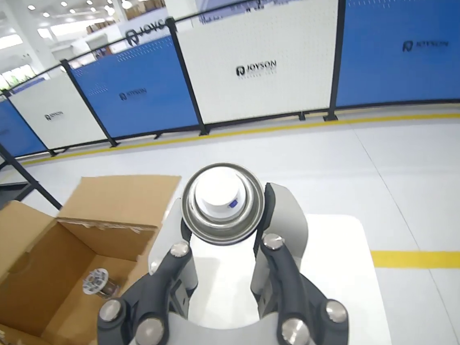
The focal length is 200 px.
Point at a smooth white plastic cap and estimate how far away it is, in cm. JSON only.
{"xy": [219, 191], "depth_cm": 9.1}
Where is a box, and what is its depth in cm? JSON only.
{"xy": [35, 260], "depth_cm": 39.1}
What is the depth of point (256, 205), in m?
0.097
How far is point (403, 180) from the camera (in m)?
1.276
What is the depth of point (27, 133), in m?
2.834
